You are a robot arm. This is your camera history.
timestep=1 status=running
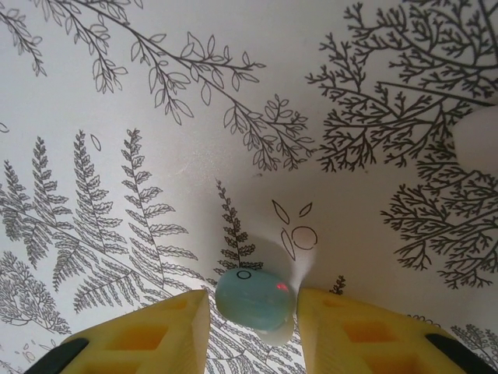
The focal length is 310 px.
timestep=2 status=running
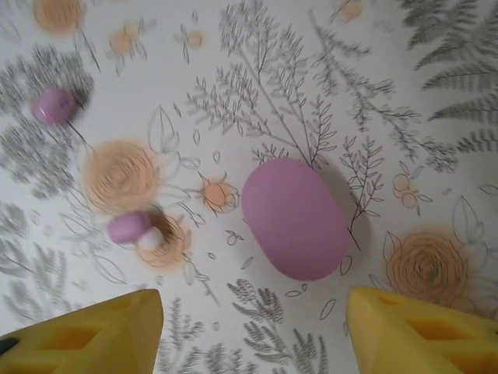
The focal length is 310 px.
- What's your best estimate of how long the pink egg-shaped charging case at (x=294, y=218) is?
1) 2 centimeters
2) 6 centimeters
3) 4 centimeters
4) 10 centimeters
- 2
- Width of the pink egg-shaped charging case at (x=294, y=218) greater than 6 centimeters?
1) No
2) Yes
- 1
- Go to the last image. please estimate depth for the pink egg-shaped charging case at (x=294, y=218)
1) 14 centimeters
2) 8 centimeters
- 1
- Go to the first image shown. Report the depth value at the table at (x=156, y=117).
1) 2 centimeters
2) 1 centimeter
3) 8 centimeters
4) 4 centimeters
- 3
